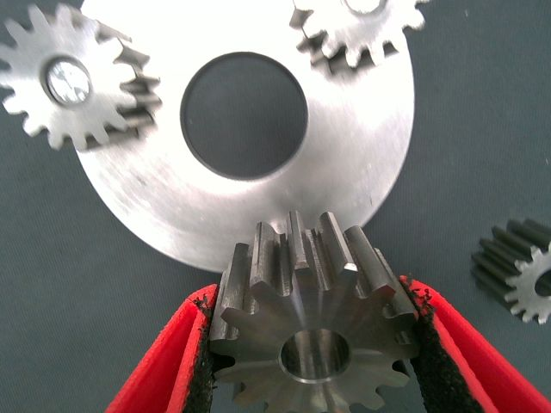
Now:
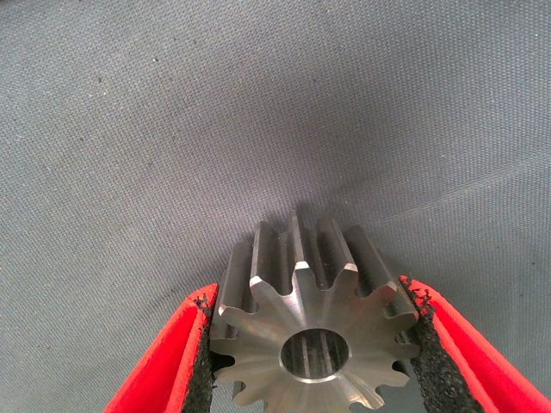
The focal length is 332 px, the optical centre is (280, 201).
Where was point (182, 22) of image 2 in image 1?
hidden
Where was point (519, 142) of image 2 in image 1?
hidden
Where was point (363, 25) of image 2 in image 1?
hidden
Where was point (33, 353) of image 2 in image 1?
out of view
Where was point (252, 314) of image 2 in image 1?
moved
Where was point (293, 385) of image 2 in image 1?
moved
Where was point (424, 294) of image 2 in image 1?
on the gripper
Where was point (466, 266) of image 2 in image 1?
out of view
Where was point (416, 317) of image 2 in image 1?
on the gripper
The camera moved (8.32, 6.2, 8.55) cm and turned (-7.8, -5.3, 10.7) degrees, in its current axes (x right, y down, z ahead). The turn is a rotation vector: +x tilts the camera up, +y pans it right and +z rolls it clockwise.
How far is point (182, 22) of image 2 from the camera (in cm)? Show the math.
Match in image 1: hidden, so can't triangulate
Depth ≈ 8.2 cm
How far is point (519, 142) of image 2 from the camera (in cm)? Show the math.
Match in image 1: hidden, so can't triangulate
Depth ≈ 10.1 cm
